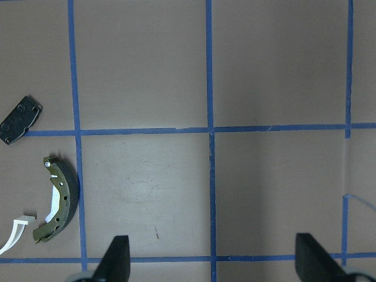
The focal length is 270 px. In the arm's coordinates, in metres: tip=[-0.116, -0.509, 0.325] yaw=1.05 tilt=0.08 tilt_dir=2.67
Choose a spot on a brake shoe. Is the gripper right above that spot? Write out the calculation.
Brake shoe: at (58, 199)
Where the gripper would land: (198, 167)
Error right in the picture ≈ -0.251 m
Error up in the picture ≈ -0.052 m
Picture right, in the arm's axes = (cos(yaw), sin(yaw)) = (cos(1.05), sin(1.05)) = (0.498, 0.867)
Picture up, in the arm's axes = (-sin(yaw), cos(yaw)) = (-0.867, 0.498)
Move = error right · picture right + error up · picture up = -0.251 · (0.498, 0.867) + (-0.052) · (-0.867, 0.498) = (-0.080, -0.244) m
Target = tip + move = (-0.116, -0.509) + (-0.080, -0.244) = (-0.196, -0.753) m
Distance to move = √((-0.080)² + (-0.244)²) = 0.257 m
Lined up (within 0.02 m)? 0.257 ≥ 0.02, so no
